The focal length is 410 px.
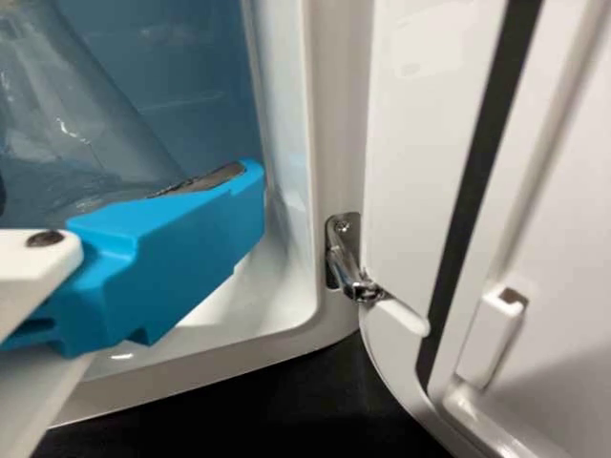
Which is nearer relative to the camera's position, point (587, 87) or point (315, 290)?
point (587, 87)

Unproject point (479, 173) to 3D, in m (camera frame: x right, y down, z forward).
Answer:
(0.036, -0.011, 0.084)

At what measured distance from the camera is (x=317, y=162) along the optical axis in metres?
0.121

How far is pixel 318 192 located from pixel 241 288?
0.070 meters

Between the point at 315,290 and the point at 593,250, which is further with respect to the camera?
the point at 315,290

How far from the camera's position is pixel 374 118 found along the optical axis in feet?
0.333

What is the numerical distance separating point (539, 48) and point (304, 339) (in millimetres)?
133

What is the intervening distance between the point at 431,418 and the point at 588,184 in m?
0.099

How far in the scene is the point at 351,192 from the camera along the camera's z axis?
0.415 feet

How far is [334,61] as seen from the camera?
0.100 meters

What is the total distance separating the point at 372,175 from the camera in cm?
11.1

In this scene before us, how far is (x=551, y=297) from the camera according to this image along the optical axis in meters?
0.090

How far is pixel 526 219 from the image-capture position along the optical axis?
3.37 inches

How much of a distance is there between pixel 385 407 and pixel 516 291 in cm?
8.7

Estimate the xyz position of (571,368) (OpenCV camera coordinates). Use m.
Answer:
(0.061, 0.031, 0.094)

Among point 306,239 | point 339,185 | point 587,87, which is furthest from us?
point 306,239

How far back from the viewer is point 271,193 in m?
0.205

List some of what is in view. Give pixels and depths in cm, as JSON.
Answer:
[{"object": "door hinge", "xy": [348, 268], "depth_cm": 13.9}]
